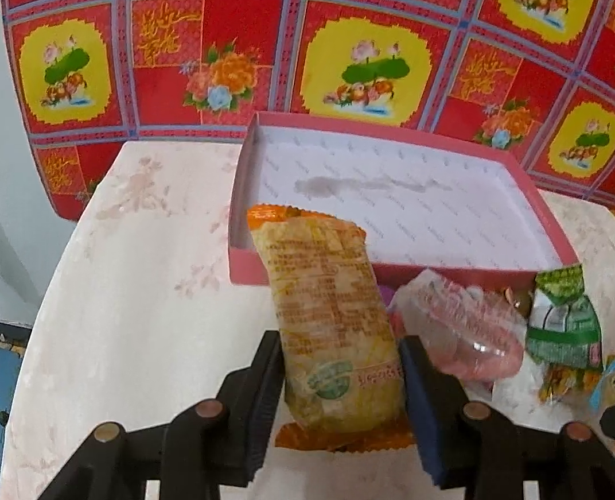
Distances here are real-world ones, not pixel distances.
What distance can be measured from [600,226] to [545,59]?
22.8cm

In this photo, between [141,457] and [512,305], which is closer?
[141,457]

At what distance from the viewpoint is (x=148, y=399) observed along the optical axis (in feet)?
0.528

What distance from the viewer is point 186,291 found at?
0.692 feet

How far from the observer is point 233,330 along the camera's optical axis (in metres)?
0.198

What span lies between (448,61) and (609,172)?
314 mm

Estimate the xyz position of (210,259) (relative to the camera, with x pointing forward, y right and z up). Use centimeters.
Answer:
(23.2, -6.6, -0.6)

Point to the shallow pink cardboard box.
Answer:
(256, 268)

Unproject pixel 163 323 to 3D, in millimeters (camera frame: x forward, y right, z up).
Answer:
(193, -86, -43)

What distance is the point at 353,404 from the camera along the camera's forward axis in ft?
0.327

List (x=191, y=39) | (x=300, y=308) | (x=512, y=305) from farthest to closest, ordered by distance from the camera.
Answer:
1. (x=191, y=39)
2. (x=512, y=305)
3. (x=300, y=308)

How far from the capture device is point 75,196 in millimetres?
356

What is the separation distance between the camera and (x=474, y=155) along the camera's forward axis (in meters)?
0.344

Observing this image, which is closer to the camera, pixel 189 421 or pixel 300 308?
pixel 189 421

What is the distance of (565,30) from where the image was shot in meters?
0.225

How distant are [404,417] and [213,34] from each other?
0.299m

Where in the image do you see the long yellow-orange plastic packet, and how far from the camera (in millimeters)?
(331, 320), 114 millimeters

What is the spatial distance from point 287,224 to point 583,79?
37.2cm

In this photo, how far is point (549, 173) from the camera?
364mm
